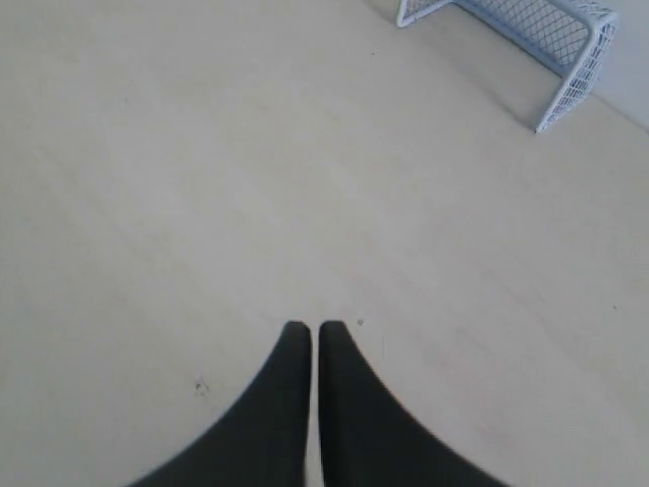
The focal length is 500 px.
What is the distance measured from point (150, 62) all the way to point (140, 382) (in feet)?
1.09

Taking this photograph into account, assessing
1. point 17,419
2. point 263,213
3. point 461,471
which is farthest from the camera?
point 263,213

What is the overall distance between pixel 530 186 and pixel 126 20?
0.46 metres

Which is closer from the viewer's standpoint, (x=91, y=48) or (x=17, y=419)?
(x=17, y=419)

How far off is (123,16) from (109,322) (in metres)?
0.36

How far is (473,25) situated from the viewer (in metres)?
0.57

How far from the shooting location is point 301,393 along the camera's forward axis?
0.280 ft

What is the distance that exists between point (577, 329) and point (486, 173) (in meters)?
0.16

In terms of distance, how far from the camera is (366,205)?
17.70 inches

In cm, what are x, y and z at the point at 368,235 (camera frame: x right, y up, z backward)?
(3.8, 0.7, -43.5)

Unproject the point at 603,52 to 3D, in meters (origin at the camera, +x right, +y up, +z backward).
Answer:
(0.253, 0.174, -0.455)

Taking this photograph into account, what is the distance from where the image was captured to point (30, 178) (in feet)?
1.47

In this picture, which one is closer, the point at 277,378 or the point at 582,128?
the point at 277,378

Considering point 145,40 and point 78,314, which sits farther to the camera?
point 145,40

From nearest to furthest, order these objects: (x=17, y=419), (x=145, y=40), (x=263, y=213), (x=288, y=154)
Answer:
(x=17, y=419), (x=263, y=213), (x=288, y=154), (x=145, y=40)

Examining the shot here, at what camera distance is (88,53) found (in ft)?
1.72

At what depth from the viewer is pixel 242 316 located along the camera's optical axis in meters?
0.40

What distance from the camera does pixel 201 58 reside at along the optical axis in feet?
1.73

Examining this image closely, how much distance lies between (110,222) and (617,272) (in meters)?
0.43

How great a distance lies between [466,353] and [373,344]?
7.1 centimetres

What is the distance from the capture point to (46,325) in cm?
38.5

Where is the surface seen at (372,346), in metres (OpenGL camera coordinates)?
(0.037, -0.079, -0.388)

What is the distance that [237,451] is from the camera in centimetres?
6.7
